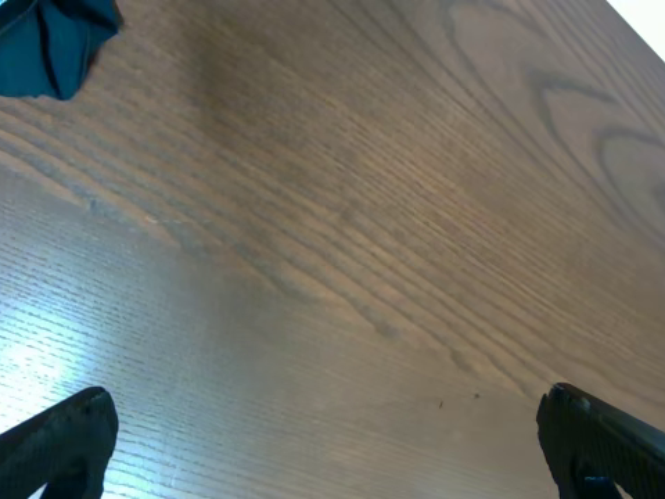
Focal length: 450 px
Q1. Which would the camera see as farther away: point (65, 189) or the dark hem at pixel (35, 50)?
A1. Point (65, 189).

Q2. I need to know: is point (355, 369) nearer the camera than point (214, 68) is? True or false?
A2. False.

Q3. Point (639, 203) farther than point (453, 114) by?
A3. Approximately 3.6 inches.

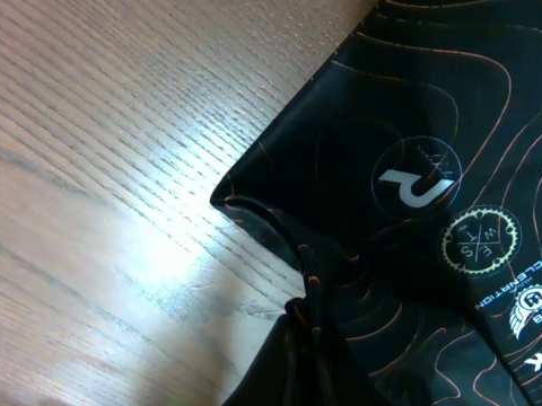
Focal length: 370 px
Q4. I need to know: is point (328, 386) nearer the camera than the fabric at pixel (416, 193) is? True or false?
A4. True.

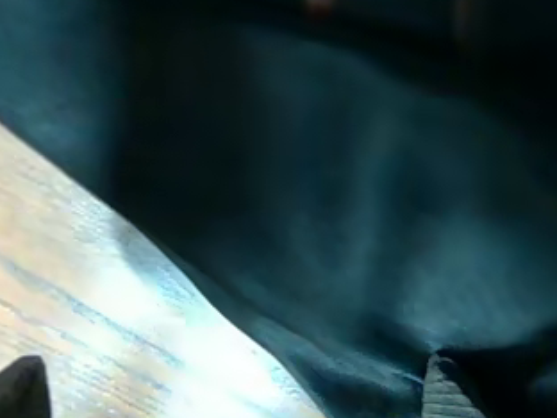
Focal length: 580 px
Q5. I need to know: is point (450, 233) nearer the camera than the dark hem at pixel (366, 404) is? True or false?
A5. True.

